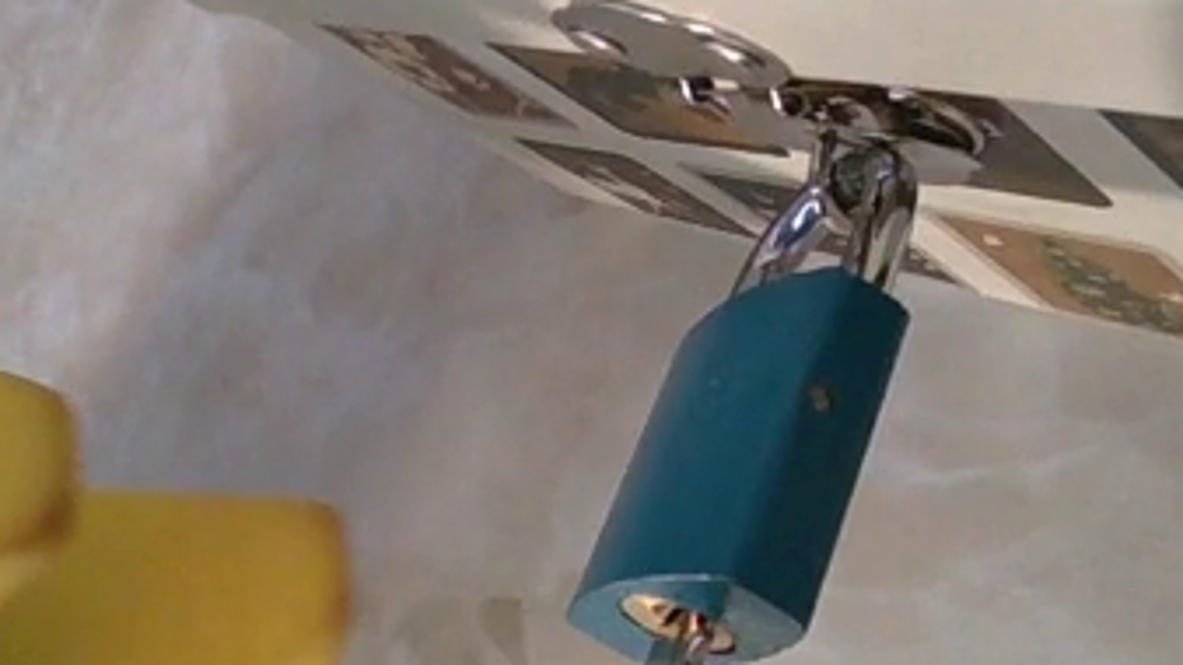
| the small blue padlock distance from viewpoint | 9 cm. |
